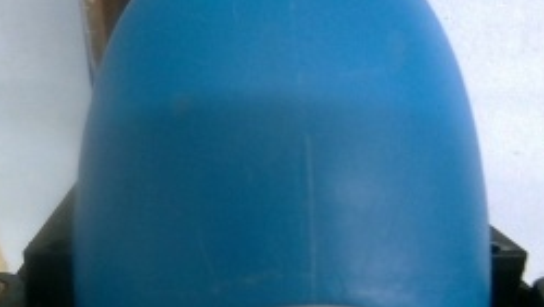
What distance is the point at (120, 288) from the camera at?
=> 2.6 inches
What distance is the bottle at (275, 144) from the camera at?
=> 2.6 inches
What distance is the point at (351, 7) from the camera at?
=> 2.9 inches
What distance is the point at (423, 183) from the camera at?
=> 2.8 inches
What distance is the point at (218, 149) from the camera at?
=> 2.6 inches
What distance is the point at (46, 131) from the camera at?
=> 12.4 inches
